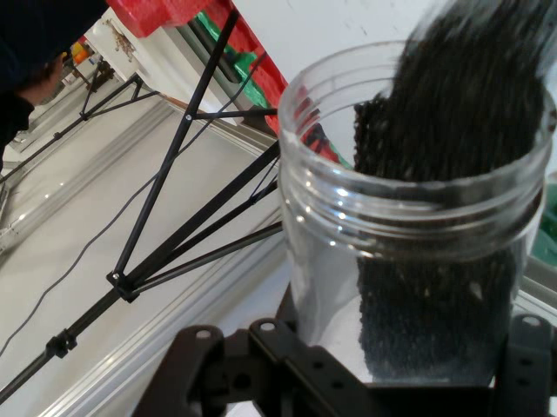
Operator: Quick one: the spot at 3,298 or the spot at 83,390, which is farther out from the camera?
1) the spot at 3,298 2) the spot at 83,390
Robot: 1)
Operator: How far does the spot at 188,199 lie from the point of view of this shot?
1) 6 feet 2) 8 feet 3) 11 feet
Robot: 1)
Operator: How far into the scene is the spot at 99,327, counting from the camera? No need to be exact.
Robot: 4 feet.
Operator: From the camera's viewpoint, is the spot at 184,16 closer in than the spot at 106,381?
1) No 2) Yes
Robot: 2)
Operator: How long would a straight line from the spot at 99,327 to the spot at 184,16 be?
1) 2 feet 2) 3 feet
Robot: 2)
